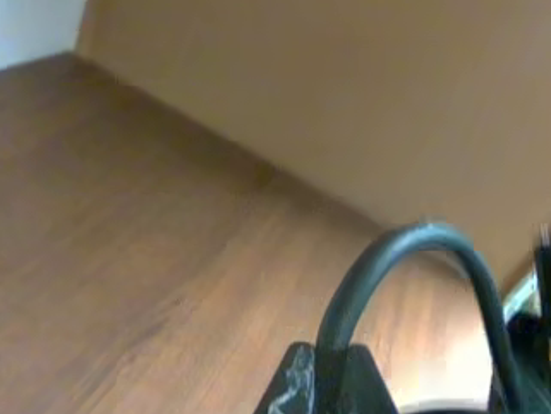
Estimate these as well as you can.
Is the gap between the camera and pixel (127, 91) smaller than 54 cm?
No
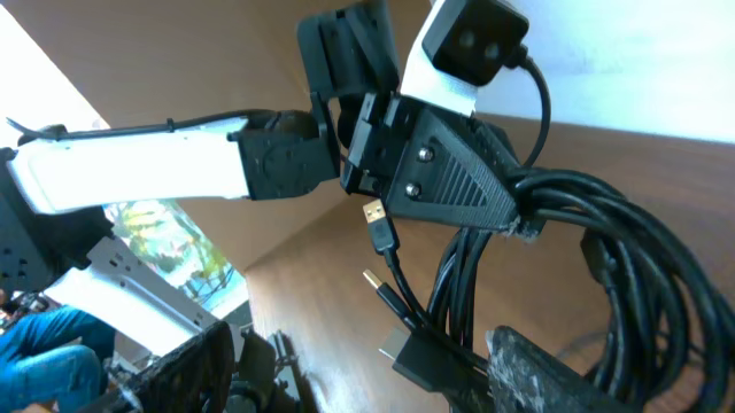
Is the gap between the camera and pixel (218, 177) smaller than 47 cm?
Yes
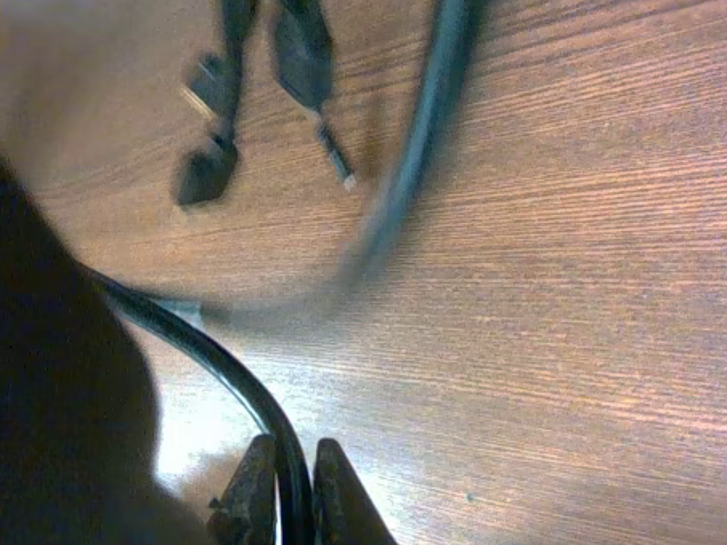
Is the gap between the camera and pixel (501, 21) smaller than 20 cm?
No
